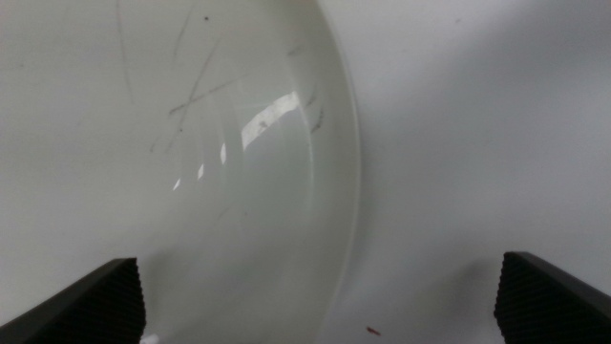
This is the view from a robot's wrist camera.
distance camera the spot at pixel x=137, y=170

Roughly 0.137 meters.

is the spot at pixel x=25, y=329 behind the spot at pixel x=64, y=51 depth-wise

No.

Report the depth value at the spot at pixel x=186, y=146.

Looks like 0.135 meters.

How far away from the viewer does the spot at pixel x=489, y=122 sit?

Roughly 0.130 meters from the viewpoint.

